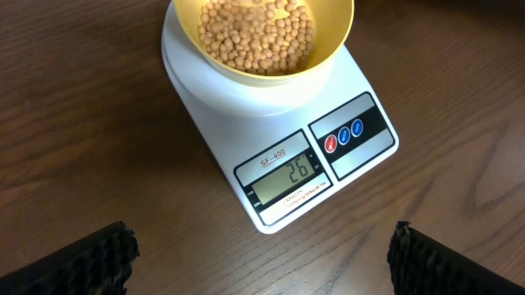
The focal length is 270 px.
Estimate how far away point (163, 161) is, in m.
0.226
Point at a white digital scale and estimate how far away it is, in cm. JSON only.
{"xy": [294, 147], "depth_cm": 22.1}
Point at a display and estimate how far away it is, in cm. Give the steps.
Pixel: (294, 172)
Endpoints: (256, 195), (309, 163)
Apparent size = √((309 − 256)² + (195 − 163)²) = 62 px
Real size ≈ 5.1 cm
Depth = focal length × real size / apparent size = 270 × 5.1 / 62 = 22.2 cm
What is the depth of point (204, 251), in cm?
21.8
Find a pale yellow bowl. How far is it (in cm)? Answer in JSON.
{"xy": [336, 25], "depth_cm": 19.0}
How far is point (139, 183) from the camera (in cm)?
22.0
